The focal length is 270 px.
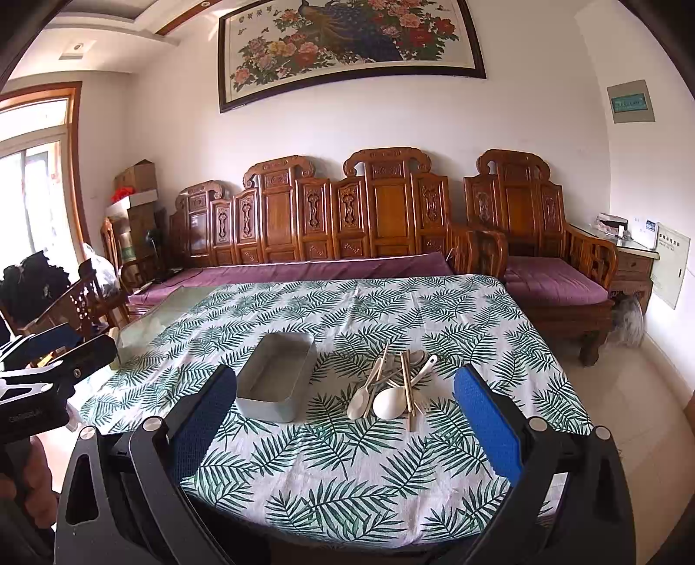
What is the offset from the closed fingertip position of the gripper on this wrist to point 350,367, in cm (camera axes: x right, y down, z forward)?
(0.8, 11.7, 40.8)

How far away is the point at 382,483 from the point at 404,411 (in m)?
0.138

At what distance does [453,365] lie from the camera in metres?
0.503

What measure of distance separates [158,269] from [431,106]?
86.75 inches

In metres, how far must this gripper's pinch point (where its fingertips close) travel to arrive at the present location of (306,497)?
0.290

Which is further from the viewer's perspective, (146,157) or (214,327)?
(146,157)

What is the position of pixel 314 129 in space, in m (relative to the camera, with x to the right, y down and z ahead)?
(-0.197, -1.032, 1.457)

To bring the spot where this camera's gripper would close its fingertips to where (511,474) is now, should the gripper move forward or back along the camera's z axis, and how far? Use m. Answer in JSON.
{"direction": "back", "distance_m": 0.072}

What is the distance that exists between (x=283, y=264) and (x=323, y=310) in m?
0.935

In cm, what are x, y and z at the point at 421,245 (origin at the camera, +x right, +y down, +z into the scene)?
(44.3, -27.9, 150.1)

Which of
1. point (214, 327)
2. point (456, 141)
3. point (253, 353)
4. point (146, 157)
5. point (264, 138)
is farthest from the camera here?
point (146, 157)

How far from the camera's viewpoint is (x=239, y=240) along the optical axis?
1.738 metres

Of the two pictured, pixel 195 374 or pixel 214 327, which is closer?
pixel 195 374

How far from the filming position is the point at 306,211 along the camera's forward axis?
1.603m

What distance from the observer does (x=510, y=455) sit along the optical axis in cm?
6.2

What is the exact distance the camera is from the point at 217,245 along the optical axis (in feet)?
5.861

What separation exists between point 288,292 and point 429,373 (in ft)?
1.926

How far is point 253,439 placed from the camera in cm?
37.9

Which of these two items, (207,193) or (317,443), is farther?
(207,193)

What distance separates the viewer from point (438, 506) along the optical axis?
9.76 inches

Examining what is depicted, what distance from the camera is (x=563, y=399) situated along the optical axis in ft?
1.134

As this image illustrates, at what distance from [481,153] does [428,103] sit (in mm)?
445

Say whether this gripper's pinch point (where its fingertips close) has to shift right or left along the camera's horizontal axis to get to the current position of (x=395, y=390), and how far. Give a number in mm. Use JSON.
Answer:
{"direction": "right", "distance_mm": 84}

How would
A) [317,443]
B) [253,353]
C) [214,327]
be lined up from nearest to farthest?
[317,443]
[253,353]
[214,327]

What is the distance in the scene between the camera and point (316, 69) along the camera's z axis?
4.132 feet

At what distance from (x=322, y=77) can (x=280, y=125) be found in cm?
43.0

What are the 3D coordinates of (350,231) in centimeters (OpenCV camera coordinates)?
(2.6, -36.9, 157.1)
